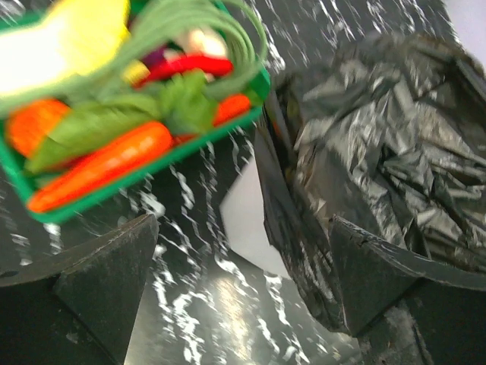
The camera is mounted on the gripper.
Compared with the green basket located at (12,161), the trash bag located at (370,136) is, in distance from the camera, closer.
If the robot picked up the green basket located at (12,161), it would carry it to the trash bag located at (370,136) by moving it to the right in the frame.
